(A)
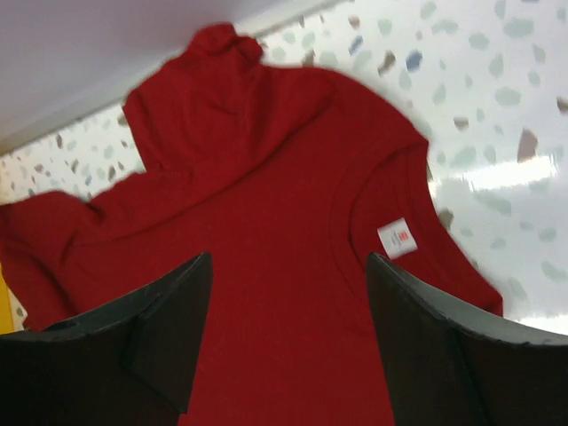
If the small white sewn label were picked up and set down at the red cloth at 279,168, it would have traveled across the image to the left.
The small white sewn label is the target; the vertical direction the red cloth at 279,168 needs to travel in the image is down.
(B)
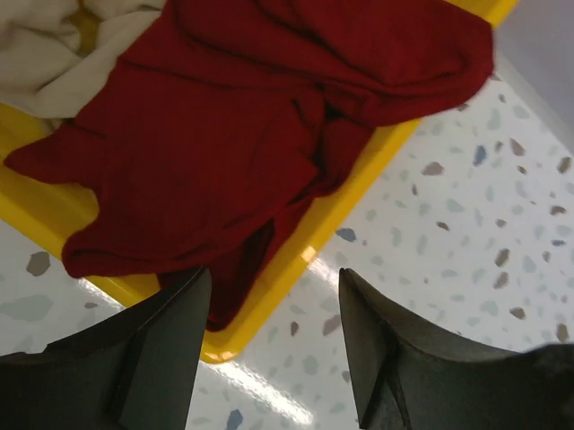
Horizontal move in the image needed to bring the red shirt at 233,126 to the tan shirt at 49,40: left.
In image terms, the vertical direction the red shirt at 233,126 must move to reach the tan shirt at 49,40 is up.
